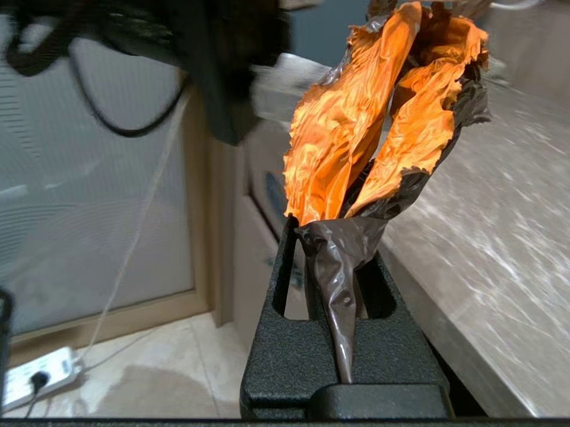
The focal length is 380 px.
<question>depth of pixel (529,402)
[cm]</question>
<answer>23.7 centimetres</answer>
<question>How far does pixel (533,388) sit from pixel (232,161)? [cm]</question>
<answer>70.2 centimetres</answer>
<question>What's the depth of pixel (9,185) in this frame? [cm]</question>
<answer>77.6 centimetres</answer>
